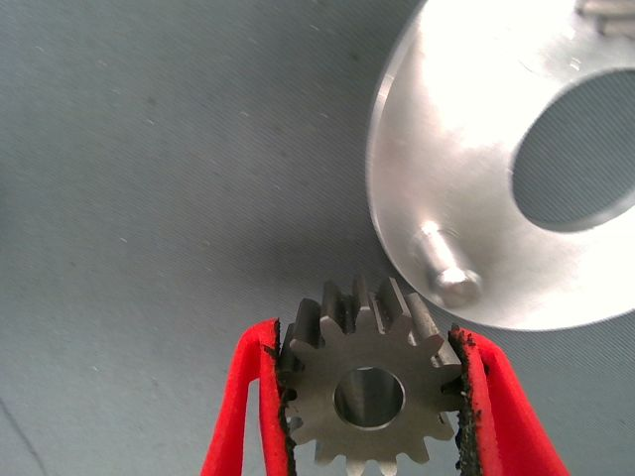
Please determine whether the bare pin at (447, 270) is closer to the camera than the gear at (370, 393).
no
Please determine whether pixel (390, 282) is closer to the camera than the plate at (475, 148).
yes
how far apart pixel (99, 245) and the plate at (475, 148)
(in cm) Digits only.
13.1
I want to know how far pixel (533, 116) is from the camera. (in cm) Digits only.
11.3
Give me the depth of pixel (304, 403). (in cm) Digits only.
8.5
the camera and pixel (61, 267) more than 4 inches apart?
yes
